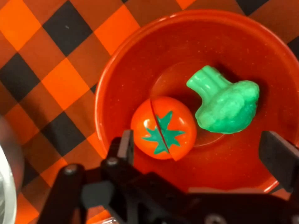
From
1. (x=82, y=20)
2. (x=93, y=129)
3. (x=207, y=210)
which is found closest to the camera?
(x=207, y=210)

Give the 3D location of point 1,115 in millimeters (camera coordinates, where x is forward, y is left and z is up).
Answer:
(271, 173, -4)

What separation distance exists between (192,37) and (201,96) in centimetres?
5.1

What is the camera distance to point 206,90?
196 mm

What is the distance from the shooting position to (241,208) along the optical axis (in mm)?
87

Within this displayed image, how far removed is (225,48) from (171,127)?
0.082 m

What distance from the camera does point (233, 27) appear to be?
16.1 centimetres

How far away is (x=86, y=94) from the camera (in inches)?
9.71

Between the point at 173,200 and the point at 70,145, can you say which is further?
the point at 70,145

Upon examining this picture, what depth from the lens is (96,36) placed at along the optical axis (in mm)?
231

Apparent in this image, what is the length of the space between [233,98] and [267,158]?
51 mm

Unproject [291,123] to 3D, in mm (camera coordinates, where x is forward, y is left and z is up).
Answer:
(180, -113, -9)

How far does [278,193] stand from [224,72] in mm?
139

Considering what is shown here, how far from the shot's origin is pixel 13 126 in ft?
0.891

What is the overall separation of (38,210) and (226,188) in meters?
0.237

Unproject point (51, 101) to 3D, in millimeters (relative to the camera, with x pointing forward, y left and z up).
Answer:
(256, 109, 12)

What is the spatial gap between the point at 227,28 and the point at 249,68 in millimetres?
52

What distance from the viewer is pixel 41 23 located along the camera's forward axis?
0.237m

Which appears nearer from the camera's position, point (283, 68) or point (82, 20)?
point (283, 68)

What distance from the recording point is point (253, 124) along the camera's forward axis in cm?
21.9

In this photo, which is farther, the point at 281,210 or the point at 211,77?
the point at 211,77

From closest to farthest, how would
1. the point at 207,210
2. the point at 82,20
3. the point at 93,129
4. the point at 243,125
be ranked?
the point at 207,210 → the point at 243,125 → the point at 82,20 → the point at 93,129

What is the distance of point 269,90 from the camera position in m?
0.195
